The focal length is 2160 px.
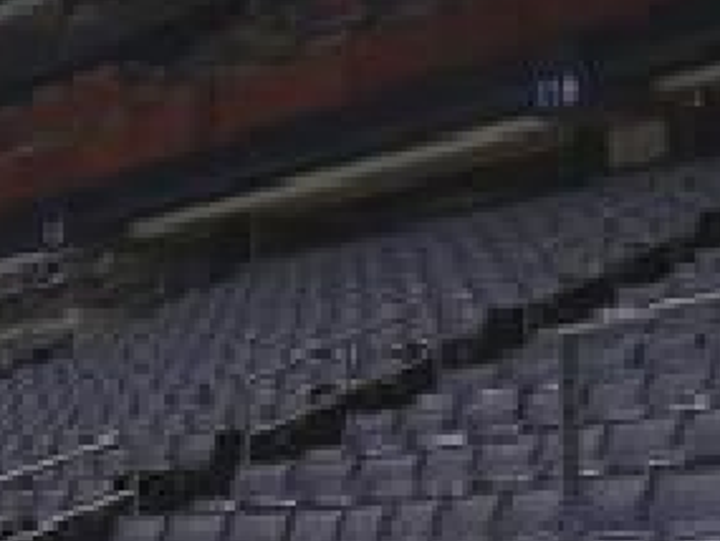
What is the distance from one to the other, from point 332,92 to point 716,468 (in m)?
11.7

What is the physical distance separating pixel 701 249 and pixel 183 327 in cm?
571

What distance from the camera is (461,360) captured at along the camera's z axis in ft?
36.4

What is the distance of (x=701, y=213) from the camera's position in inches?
489

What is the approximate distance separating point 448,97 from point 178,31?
533 cm

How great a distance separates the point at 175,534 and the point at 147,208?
11233mm

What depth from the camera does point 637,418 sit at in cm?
727

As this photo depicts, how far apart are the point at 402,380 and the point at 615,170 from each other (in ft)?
20.0

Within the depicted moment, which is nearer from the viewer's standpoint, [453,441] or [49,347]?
[453,441]

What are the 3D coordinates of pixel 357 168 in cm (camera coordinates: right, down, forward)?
(-3, -85, 1805)

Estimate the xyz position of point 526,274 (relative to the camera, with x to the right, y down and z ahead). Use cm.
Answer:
(92, 2, 1227)

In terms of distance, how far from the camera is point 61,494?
10.3m

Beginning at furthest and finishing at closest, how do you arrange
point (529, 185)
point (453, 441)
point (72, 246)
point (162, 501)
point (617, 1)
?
1. point (72, 246)
2. point (529, 185)
3. point (617, 1)
4. point (162, 501)
5. point (453, 441)

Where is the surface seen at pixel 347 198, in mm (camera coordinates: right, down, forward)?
(-122, -670, 20185)

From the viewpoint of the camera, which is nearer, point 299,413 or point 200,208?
point 299,413

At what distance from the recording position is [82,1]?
23.5 meters

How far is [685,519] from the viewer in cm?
604

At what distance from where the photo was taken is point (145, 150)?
19743mm

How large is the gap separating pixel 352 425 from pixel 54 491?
1578 millimetres

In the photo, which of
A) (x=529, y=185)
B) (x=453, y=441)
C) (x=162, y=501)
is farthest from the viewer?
(x=529, y=185)

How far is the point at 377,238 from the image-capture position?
17991 mm

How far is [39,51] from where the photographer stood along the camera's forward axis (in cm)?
2313

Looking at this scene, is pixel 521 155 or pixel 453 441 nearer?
pixel 453 441
